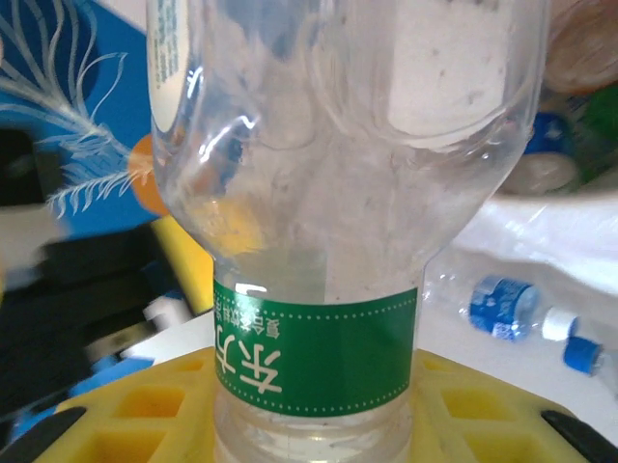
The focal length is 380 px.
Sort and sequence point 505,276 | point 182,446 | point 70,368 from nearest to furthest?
point 182,446, point 70,368, point 505,276

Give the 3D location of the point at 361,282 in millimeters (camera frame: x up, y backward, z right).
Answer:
(-8, -64, 9)

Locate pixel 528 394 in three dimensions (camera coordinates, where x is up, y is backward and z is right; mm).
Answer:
(-30, -69, 41)

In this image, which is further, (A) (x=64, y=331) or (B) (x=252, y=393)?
(A) (x=64, y=331)

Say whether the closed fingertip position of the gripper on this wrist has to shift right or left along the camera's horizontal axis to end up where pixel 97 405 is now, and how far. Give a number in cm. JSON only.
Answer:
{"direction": "left", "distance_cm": 3.7}

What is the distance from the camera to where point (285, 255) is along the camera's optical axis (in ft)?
0.21

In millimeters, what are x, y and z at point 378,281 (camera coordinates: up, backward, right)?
(-9, -65, 12)

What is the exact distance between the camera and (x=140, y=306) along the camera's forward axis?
20.6 cm

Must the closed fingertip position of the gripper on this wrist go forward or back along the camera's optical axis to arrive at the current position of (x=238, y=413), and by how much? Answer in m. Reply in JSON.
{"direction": "back", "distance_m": 0.029}

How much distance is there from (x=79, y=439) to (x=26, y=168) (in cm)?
17.7

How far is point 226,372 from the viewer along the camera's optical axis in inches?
2.66

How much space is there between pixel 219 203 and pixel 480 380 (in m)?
0.06

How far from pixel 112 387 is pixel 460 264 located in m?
0.48

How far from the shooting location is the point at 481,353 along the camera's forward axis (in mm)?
436

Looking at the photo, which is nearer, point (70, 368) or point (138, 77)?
point (70, 368)

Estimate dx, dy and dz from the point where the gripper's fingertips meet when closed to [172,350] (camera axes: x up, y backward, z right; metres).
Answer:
(-0.204, -0.658, -0.270)

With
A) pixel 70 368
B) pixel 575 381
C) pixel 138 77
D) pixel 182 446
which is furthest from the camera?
pixel 138 77

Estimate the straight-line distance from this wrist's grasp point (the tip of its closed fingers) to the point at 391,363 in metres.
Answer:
0.03

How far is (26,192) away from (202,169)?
16.4cm

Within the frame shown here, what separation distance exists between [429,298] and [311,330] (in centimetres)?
47.4

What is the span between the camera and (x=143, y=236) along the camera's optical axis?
215 mm

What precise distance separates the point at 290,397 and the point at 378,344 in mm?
17

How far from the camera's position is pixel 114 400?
6.6cm

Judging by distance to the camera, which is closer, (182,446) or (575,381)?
(182,446)

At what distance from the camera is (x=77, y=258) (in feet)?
0.61

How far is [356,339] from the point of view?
0.203 ft

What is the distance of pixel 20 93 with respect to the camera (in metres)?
0.53
